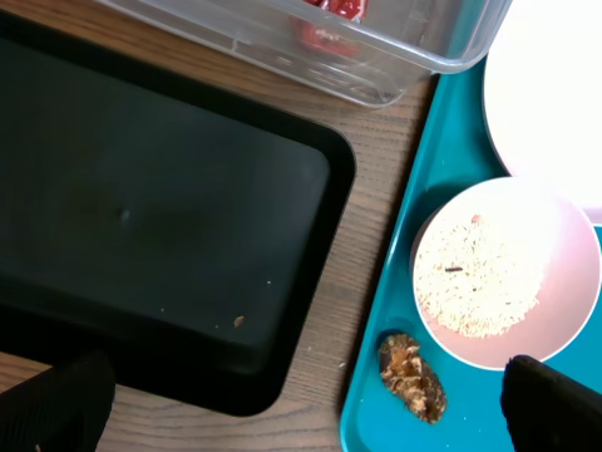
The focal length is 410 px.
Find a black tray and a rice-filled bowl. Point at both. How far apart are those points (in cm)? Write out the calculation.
Black tray: pixel (126, 199), depth ≈ 27.0 cm
Rice-filled bowl: pixel (504, 250), depth ≈ 27.7 cm
Gap across the image ≈ 25.8 cm
Depth gap = 27.7 - 27.0 = 0.7 cm
Distance = √(gap across the image² + depth gap²) = √(25.8² + 0.7²) = 25.8 cm
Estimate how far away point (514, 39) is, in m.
0.27
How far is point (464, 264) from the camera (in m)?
0.27
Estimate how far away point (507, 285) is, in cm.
27.7
